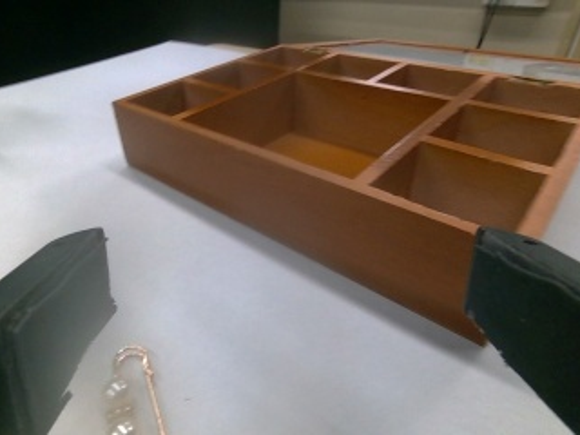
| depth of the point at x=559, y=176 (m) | 0.174 |
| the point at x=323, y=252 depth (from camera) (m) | 0.199 |
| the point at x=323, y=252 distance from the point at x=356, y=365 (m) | 0.059 |
